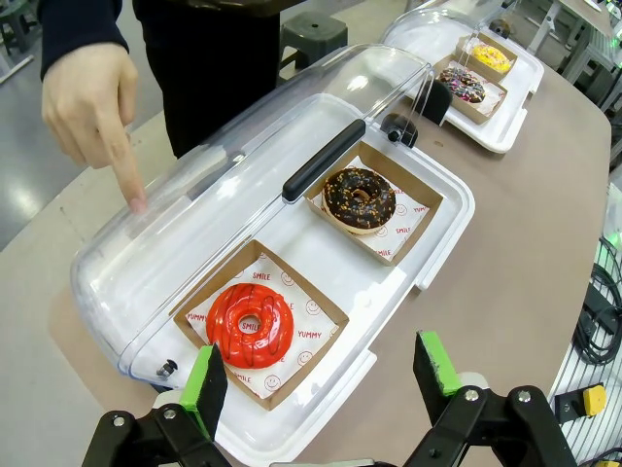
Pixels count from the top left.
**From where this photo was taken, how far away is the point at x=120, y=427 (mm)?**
80

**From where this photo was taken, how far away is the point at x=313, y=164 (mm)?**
246

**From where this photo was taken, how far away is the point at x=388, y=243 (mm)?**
444

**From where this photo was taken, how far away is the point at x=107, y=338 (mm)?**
205

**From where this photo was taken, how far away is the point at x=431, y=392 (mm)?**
109

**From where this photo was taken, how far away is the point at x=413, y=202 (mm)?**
474

